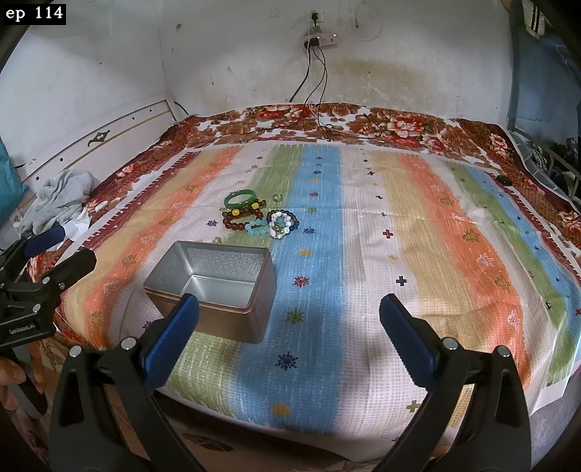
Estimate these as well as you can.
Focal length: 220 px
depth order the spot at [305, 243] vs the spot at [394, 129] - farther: The spot at [394, 129].
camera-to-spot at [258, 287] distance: 21.9 cm.
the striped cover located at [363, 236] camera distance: 37.1 cm.
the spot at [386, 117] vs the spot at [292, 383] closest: The spot at [292, 383].
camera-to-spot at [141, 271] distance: 32.2 cm.
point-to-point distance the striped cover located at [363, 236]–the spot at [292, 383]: 26.4 cm.
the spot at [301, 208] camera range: 44.9 cm.
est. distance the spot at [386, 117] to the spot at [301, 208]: 76.6 cm.
